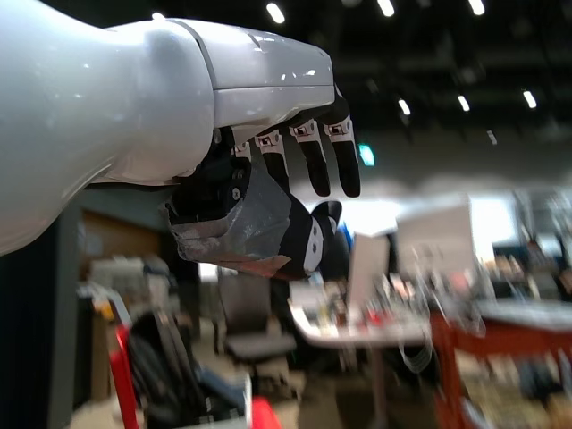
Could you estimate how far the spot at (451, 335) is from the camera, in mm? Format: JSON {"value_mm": 1110}
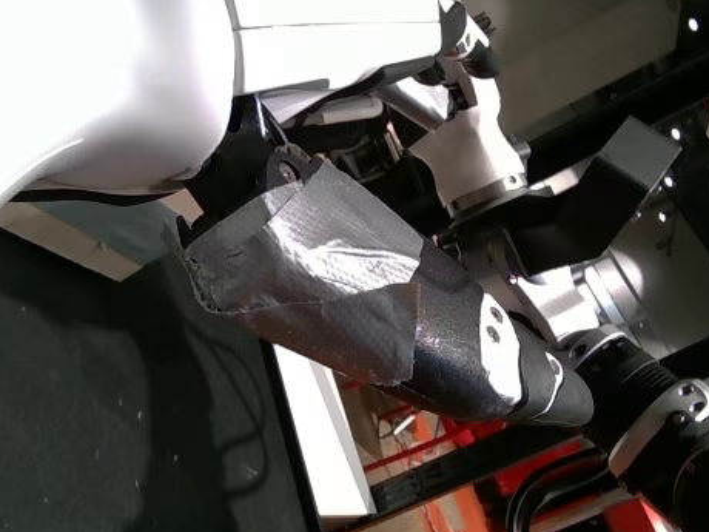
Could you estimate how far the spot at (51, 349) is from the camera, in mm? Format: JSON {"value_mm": 323}
